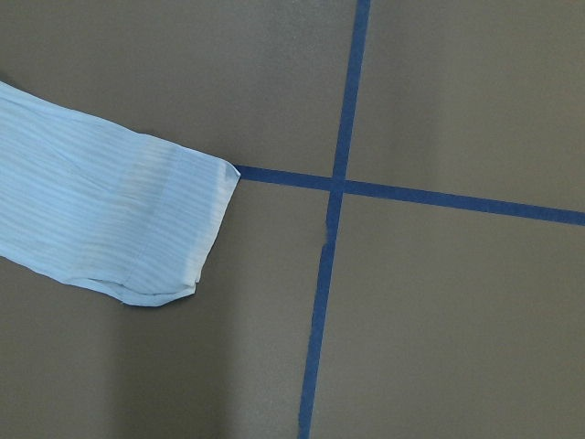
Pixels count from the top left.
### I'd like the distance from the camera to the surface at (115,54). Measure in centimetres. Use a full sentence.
The distance from the camera to the surface at (115,54) is 31.1 centimetres.

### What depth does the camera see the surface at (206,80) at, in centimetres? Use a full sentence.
In this image, the depth of the surface at (206,80) is roughly 31.4 centimetres.

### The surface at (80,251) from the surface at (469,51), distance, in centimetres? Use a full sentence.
The surface at (469,51) lies at a distance from the surface at (80,251) of about 32.4 centimetres.

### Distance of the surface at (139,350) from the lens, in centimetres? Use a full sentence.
The distance from the camera to the surface at (139,350) is 32.1 centimetres.

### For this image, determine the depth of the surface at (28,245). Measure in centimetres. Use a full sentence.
In camera coordinates, the surface at (28,245) has a depth of 31.2 centimetres.

